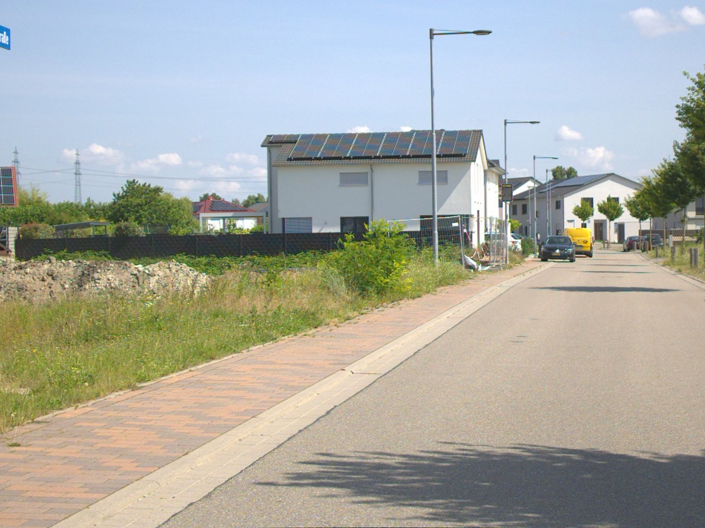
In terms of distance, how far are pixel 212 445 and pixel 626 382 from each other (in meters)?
6.12

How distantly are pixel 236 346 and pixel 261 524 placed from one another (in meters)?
10.3

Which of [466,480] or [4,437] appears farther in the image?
[4,437]

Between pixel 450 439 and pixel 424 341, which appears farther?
pixel 424 341

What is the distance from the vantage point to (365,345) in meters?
19.3

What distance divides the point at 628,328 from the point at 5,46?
1433 centimetres

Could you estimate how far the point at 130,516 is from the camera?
322 inches

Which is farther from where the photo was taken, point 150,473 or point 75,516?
point 150,473

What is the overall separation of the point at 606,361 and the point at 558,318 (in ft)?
25.6

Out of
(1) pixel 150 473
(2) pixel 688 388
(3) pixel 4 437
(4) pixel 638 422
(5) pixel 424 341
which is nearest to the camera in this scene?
(1) pixel 150 473

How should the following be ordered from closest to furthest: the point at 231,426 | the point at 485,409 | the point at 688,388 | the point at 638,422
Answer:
the point at 231,426 → the point at 638,422 → the point at 485,409 → the point at 688,388

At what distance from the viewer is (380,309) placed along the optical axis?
2722cm

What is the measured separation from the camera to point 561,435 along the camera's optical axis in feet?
37.8

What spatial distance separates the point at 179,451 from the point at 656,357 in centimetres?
925

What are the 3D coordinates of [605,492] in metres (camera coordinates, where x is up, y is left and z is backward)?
(-1.36, -1.52, -9.05)

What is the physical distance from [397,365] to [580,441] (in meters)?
6.02

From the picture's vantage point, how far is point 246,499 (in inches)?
343

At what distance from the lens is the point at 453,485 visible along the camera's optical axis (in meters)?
9.22

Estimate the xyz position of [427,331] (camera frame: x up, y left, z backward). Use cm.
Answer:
(-98, -110, -2203)

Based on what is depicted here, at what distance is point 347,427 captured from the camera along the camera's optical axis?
1186cm

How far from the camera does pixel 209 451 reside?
1031 centimetres

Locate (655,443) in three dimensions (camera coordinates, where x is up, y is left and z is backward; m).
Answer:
(-1.31, -2.22, -11.04)

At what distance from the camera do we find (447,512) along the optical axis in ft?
27.4
